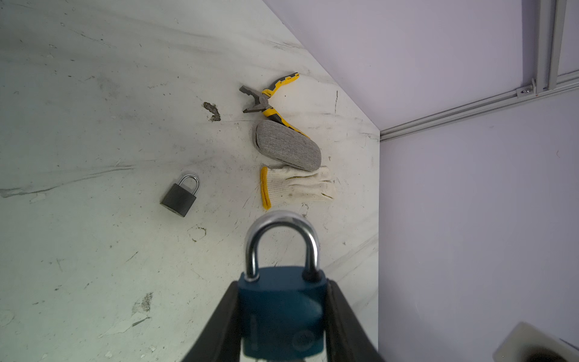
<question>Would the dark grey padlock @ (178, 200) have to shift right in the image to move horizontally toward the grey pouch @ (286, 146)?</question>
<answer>Yes</answer>
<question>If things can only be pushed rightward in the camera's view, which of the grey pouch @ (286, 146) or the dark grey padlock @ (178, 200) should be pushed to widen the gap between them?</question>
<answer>The grey pouch</answer>
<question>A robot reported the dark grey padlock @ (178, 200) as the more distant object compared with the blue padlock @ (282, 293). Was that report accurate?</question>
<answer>Yes</answer>
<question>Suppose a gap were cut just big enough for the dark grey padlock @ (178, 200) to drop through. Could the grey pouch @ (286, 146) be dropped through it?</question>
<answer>No</answer>
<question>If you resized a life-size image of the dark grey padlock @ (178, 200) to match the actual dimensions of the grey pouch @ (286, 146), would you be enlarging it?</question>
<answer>Yes</answer>
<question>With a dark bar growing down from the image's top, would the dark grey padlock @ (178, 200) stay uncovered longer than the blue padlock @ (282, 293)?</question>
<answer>No</answer>
